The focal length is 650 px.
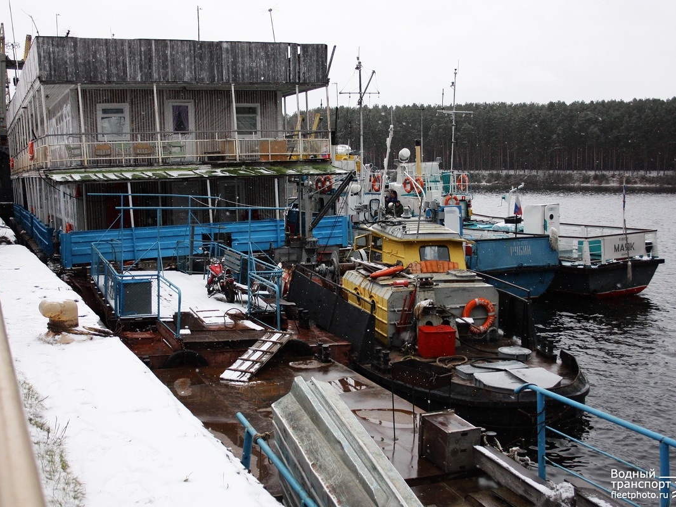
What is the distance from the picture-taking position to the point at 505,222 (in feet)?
114

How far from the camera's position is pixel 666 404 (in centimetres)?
1635

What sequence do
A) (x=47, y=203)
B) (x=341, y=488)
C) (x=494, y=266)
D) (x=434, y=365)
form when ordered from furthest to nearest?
(x=47, y=203) > (x=494, y=266) > (x=434, y=365) > (x=341, y=488)

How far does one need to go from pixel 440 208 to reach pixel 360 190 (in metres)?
5.89

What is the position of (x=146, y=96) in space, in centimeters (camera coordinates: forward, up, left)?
(2514, 609, 746)

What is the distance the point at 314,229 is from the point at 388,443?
17366mm

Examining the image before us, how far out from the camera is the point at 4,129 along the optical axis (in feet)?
179

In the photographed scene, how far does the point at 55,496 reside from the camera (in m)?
4.54

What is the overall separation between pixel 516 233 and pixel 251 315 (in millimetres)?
16952

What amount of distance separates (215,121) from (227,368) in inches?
645

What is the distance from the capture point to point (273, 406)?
7.56 meters

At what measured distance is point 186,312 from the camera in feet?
47.6

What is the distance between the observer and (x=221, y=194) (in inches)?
1028

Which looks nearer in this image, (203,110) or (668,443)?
(668,443)

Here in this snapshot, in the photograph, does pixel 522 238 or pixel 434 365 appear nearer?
pixel 434 365

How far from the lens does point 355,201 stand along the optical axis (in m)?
36.2

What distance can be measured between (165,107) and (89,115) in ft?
9.51

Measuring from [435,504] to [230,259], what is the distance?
36.1ft

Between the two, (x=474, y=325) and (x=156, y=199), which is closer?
(x=474, y=325)

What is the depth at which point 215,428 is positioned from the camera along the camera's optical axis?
29.9ft

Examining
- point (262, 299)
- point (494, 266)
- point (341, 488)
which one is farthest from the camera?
point (494, 266)

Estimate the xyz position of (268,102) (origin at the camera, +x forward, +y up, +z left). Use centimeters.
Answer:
(2689, 626, 286)

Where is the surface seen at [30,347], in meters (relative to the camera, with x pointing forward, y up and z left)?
(8.45, -1.23, 4.03)
